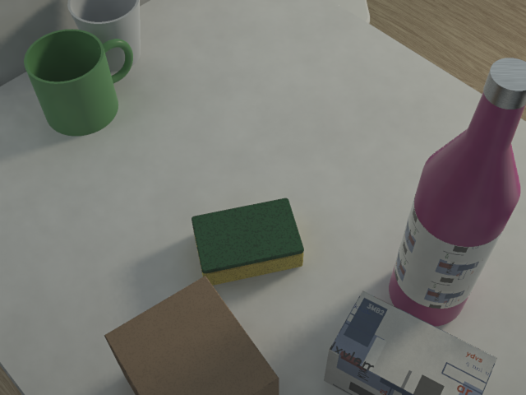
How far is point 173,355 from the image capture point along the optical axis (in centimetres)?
53.9

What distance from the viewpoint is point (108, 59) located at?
33.18 inches

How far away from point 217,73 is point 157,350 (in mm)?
425

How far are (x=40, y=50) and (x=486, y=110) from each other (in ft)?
1.772

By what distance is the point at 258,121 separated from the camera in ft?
2.657

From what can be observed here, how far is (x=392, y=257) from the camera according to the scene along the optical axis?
2.286 ft

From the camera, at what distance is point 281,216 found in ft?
2.260

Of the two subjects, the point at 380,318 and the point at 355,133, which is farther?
the point at 355,133

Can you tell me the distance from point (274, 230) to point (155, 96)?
267 millimetres

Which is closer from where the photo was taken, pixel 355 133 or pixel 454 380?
pixel 454 380

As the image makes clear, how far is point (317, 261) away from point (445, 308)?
141 millimetres

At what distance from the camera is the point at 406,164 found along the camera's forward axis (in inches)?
30.23

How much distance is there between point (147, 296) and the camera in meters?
0.675

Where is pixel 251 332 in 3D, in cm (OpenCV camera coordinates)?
(-1.1, 13.1, 65.1)

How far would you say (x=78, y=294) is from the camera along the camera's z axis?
0.677m

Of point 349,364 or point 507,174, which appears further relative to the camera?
point 349,364

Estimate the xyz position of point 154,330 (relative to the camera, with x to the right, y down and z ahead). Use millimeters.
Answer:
(-90, 110, 552)
